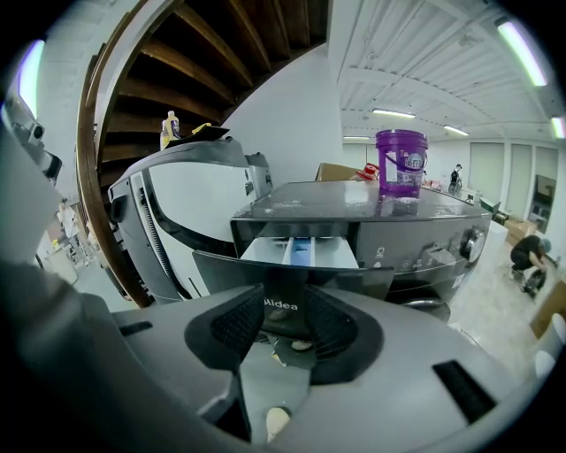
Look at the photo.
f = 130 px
Along the viewing direction, how far away is the purple bucket located at (x=401, y=161)?
A) 28.0 centimeters B) 15.8 centimeters
A
Compute the depth of the spot at (x=288, y=112) in camera coordinates.
A) 127.7 centimeters B) 201.2 centimeters
A
How far does the spot at (x=363, y=135) lie from the point of view of this shot?
A) 411.5 centimeters B) 200.1 centimeters C) 590.1 centimeters D) 287.0 centimeters
A
Tell me how far into the scene the spot at (x=348, y=108) sits, measured from the camera.
A) 288.4 centimeters B) 1215.1 centimeters C) 592.0 centimeters D) 2494.4 centimeters
A
Find the real distance, not the image one, between the purple bucket located at (x=401, y=161) and the spot at (x=175, y=171).
A) 66.4 centimeters B) 112.2 centimeters
A
